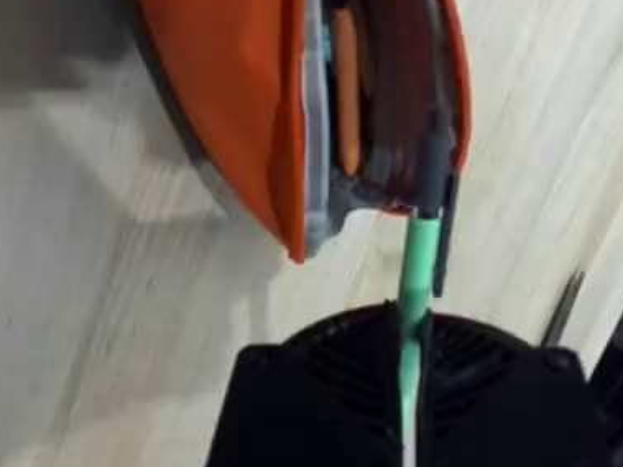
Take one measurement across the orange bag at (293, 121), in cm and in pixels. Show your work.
Real size ≈ 10.9 cm
Edges: (188, 121), (469, 121)
Size in pixels = 469 - 188 = 281 px
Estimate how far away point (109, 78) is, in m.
0.243
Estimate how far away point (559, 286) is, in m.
0.491
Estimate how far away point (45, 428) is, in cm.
28.5
